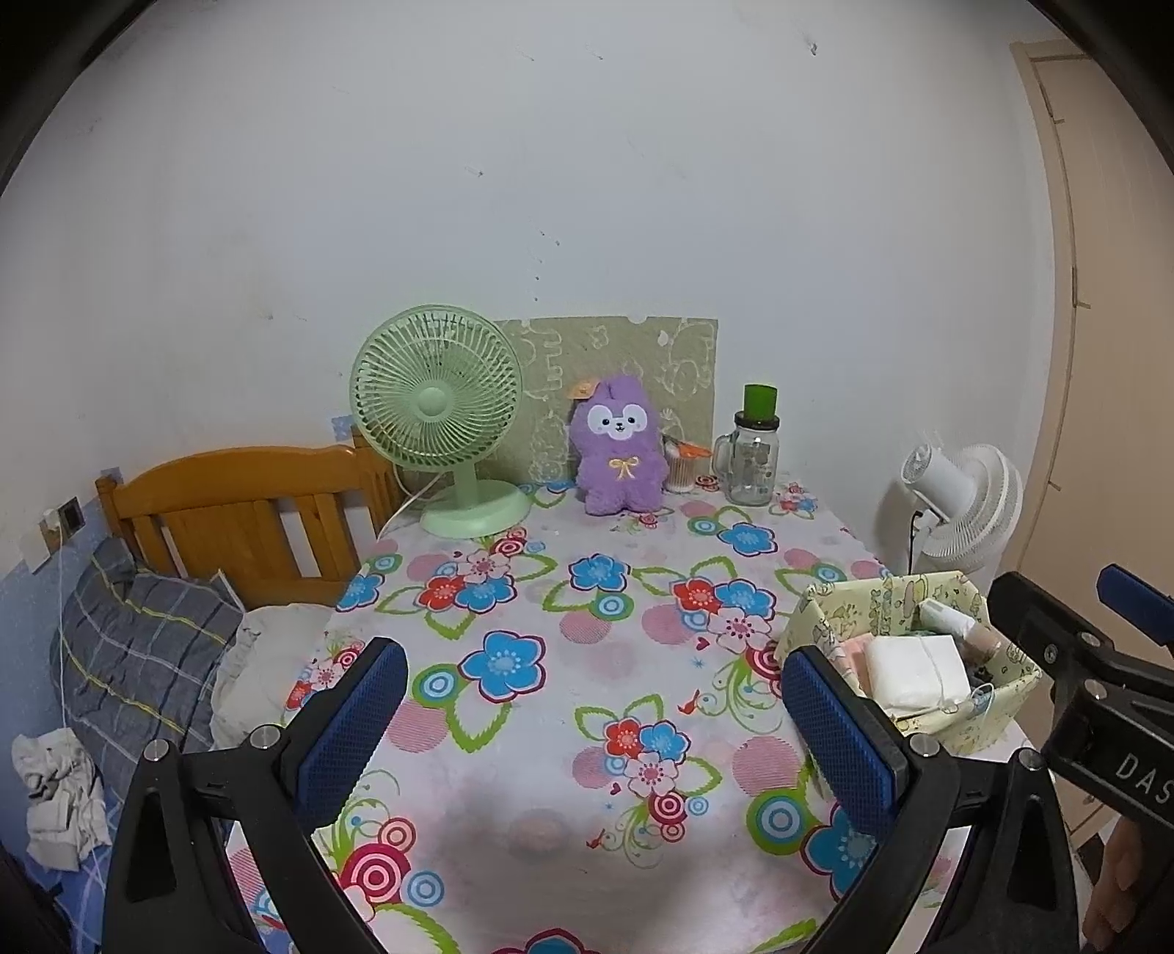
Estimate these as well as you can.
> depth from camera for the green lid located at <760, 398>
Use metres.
Close to 0.635m.
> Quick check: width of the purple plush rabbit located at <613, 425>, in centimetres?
Maybe 12.8cm.
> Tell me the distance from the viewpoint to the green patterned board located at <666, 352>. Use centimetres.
Around 72.5cm.
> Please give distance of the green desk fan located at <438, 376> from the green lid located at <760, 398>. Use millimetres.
Estimated: 457mm.
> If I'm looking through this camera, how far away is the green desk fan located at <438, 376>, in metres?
Looks like 0.490m.
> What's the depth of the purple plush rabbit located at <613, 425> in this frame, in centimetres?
67.6cm or so.
